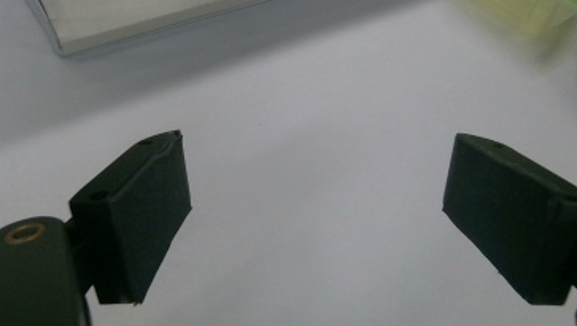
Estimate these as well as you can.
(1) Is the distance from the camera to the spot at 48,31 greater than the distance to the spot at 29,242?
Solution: Yes.
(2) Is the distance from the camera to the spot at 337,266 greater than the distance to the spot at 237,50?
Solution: No.
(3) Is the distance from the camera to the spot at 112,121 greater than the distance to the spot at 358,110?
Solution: No.
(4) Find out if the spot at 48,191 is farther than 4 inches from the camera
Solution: Yes.
